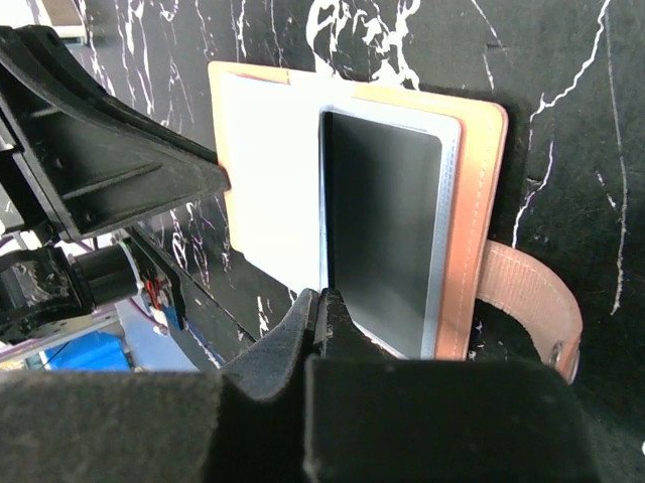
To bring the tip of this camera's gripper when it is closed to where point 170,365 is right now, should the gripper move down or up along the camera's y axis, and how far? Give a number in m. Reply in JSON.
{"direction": "down", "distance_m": 0.142}

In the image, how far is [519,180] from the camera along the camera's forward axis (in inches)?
4.72

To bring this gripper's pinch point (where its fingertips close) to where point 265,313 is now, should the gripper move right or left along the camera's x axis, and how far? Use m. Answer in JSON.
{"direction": "left", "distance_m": 0.035}

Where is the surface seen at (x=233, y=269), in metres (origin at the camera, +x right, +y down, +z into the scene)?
(-0.061, 0.019, 0.303)

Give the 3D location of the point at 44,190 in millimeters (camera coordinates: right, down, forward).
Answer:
(-133, -24, 214)

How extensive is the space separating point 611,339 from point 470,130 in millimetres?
69

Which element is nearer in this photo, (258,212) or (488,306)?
(488,306)

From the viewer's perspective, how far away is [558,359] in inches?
4.42

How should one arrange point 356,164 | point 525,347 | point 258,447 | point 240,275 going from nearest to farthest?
point 258,447
point 525,347
point 356,164
point 240,275

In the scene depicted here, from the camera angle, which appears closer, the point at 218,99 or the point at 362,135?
the point at 362,135

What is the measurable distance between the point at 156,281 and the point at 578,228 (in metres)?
0.441

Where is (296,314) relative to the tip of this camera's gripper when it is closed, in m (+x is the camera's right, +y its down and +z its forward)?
(-0.006, 0.000, -0.034)

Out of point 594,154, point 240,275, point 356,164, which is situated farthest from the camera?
point 240,275

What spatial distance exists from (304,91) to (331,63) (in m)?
0.015

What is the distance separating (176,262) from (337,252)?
25.9 centimetres

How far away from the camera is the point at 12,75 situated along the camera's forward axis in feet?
0.654

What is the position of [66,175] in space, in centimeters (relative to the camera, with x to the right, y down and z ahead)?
(-12.5, -3.2, 21.8)

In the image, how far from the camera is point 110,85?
388mm

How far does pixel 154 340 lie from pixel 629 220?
0.610 m

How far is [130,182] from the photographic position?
23.0cm

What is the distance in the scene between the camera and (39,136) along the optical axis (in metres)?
0.207

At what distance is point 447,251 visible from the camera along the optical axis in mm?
139

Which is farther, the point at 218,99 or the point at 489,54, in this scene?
the point at 218,99

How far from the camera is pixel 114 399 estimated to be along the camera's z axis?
33mm

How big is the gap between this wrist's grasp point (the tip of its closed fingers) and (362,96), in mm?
71

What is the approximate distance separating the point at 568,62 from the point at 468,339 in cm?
8.7

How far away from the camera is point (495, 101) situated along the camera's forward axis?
118 mm
